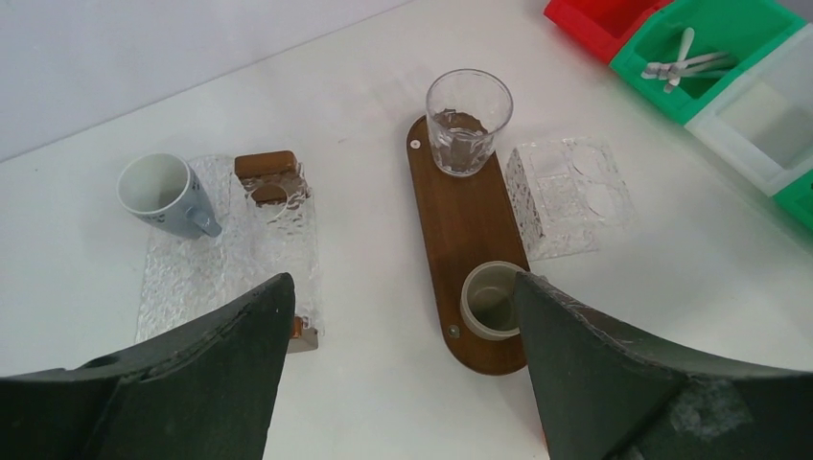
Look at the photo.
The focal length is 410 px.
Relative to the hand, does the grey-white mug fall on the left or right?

left

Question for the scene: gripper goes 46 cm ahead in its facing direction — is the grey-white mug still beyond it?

no

